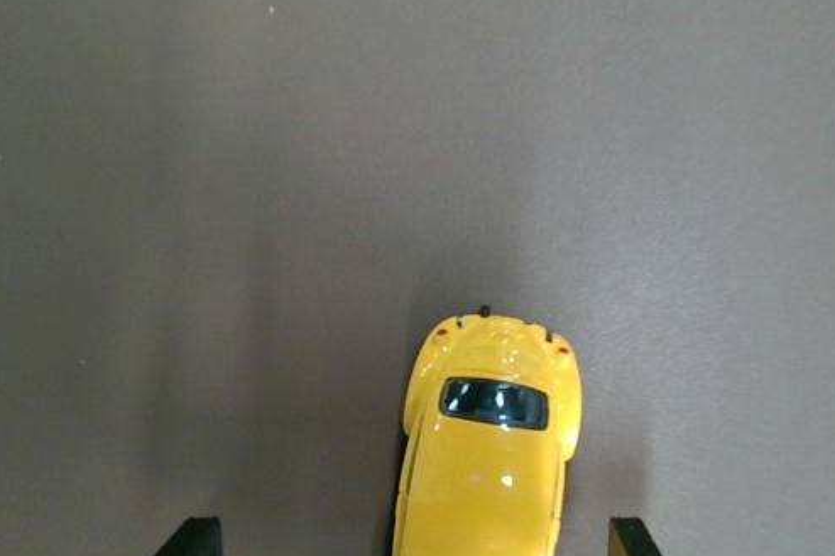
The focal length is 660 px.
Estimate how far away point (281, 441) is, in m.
0.187
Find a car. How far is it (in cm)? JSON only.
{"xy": [492, 403], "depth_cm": 15.7}
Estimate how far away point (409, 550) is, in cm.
15.4
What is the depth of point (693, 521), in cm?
18.2
